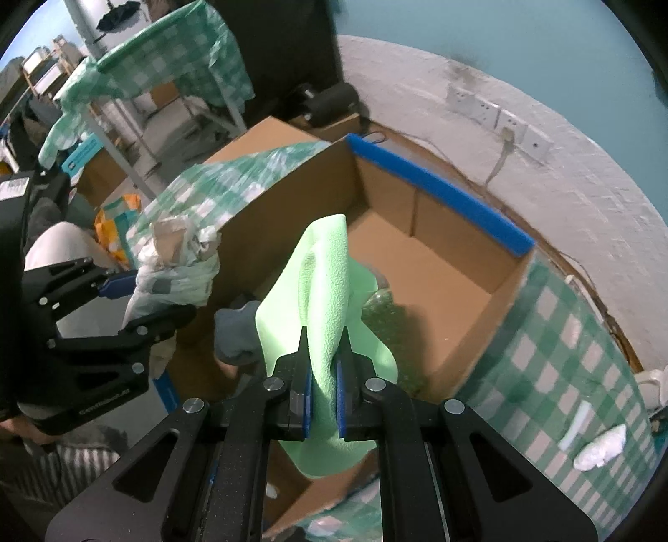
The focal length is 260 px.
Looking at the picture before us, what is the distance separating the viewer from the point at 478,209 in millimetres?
184

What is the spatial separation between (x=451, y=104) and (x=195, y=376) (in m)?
0.88

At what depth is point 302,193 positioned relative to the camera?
0.27m

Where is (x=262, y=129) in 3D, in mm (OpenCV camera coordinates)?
(-124, -288, 460)

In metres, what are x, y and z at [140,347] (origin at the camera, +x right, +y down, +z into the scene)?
(-0.102, 0.043, 0.113)

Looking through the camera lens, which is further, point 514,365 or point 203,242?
point 514,365

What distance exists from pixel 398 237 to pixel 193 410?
29.2 cm

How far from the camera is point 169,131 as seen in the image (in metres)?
1.43

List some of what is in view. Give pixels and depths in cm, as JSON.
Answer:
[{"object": "light green cloth", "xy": [326, 275], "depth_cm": 10.9}, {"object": "grey sock", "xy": [236, 334], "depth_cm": 20.5}, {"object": "box", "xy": [431, 292], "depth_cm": 26.8}]

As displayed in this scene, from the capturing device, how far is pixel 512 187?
0.60 m

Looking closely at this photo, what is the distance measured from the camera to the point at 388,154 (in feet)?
0.76

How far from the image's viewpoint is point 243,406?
0.07m

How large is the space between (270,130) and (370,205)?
283 millimetres

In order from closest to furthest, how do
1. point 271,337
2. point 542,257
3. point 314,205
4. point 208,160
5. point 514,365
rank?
point 271,337 → point 514,365 → point 314,205 → point 208,160 → point 542,257

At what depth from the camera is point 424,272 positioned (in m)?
0.28

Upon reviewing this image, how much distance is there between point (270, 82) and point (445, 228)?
0.84m

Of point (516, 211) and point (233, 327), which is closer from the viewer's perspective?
point (233, 327)

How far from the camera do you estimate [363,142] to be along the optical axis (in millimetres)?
247
